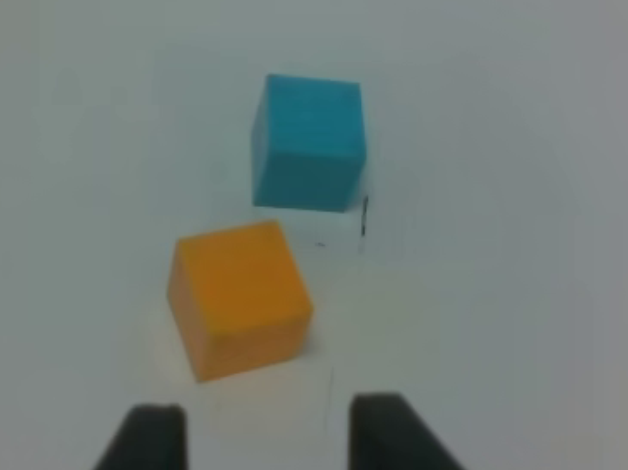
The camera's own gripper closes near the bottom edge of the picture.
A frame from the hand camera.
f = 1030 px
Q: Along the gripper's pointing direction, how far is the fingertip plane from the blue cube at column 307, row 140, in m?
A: It's 0.293 meters.
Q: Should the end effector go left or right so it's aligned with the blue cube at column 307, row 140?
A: That's right.
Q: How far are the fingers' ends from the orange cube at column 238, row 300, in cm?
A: Looks like 24.7 centimeters.
